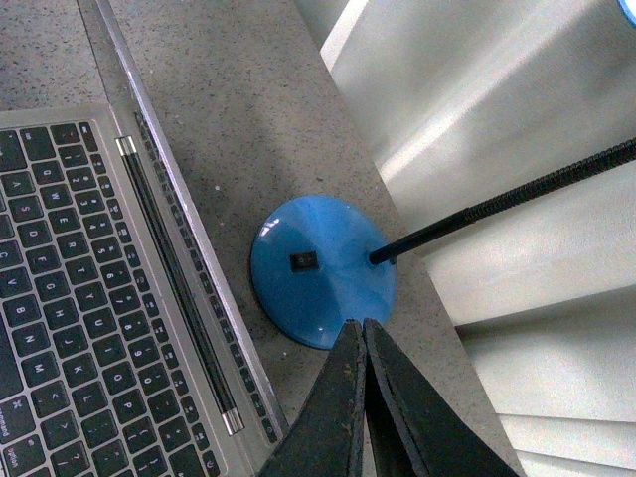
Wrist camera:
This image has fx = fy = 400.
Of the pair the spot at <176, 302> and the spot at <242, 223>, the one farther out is the spot at <242, 223>.
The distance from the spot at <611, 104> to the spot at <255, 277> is 27.9 cm.
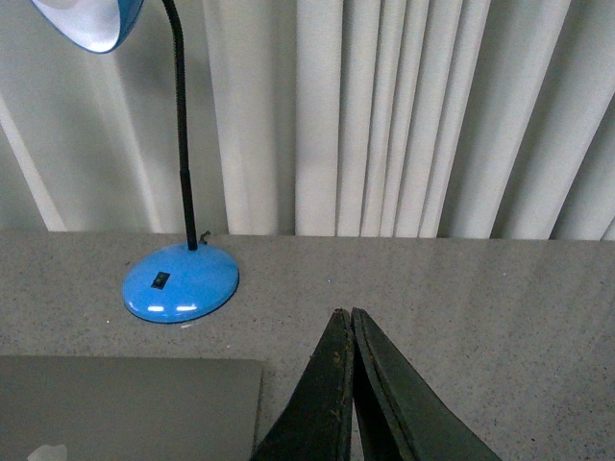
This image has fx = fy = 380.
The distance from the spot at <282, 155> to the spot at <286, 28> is 15.8 cm.
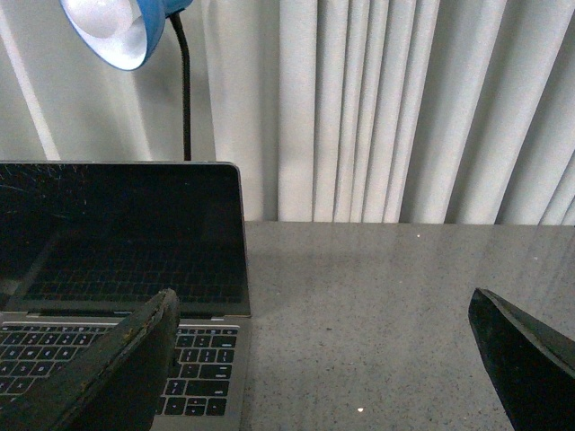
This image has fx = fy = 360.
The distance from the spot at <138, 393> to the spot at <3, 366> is 40.6 cm.
